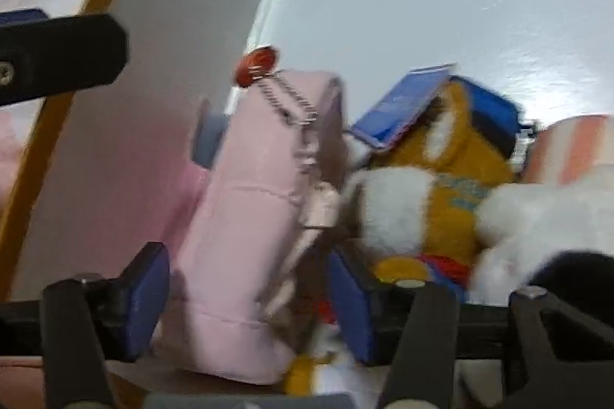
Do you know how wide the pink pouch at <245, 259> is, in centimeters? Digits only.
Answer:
3.6
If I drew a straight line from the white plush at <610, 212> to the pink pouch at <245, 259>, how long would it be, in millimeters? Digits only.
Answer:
107
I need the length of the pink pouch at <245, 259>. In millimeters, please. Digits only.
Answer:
98
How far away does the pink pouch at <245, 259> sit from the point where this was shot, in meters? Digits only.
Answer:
0.152
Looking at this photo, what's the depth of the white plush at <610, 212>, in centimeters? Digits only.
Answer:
13.5
